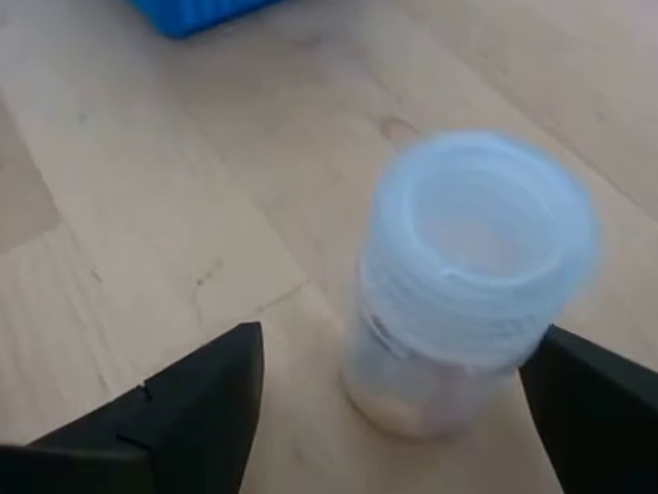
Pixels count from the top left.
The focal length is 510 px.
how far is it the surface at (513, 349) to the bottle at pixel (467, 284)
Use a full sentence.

Taking depth into account, the surface at (513, 349) and the bottle at pixel (467, 284) are 18 millimeters apart.

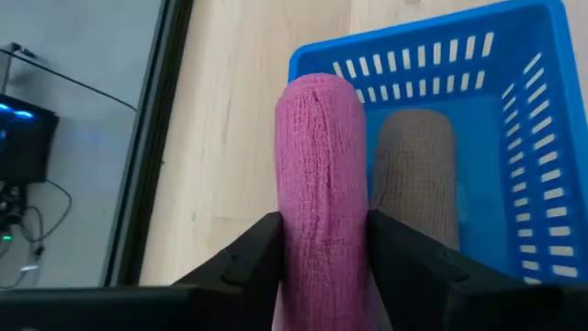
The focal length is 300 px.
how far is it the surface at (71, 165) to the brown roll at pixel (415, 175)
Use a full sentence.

Taking depth into account, the surface at (71, 165) and the brown roll at pixel (415, 175) are 2082 millimeters apart.

